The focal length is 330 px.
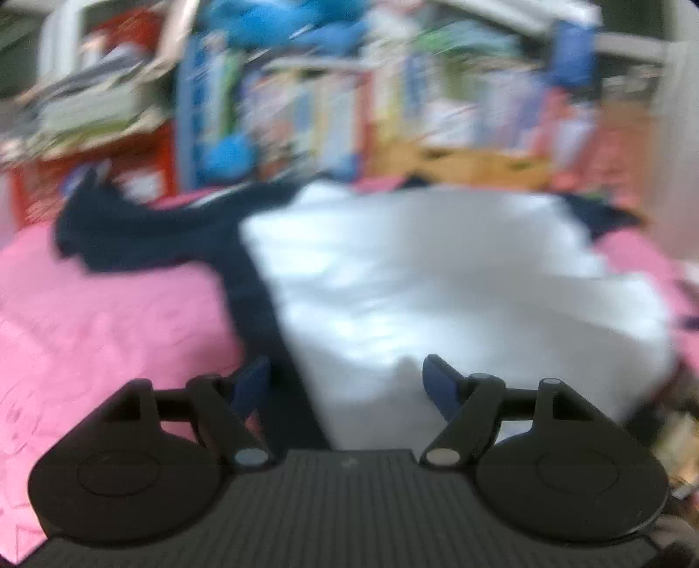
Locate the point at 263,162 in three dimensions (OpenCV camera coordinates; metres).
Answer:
(-0.149, -0.209, 0.532)

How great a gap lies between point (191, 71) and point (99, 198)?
25.9cm

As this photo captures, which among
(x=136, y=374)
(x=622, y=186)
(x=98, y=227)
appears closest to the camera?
(x=136, y=374)

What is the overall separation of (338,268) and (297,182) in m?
0.198

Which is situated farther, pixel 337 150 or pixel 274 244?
pixel 337 150

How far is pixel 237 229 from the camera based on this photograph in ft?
1.052

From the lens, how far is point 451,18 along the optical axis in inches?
23.68

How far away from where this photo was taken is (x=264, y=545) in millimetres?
37

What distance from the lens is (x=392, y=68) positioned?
1.799 ft

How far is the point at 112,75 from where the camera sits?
0.316 metres

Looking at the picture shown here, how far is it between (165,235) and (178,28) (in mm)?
358

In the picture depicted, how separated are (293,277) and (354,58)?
1.622ft

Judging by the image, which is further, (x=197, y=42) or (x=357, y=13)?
(x=357, y=13)

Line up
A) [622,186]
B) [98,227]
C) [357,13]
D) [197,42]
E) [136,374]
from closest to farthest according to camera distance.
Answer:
[136,374] → [98,227] → [197,42] → [357,13] → [622,186]

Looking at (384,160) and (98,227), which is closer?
(98,227)

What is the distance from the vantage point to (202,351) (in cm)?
19.2

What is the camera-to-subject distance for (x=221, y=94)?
0.437m

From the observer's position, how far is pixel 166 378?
0.169m

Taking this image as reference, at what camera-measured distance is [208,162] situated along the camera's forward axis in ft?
1.512

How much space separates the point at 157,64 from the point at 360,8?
36.7 cm

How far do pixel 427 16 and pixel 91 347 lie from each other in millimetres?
870

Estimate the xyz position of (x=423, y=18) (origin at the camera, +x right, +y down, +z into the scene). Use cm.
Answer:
(17.4, -61.9, 56.5)

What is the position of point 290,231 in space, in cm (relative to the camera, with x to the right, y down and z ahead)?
(-5.7, -5.0, 31.2)
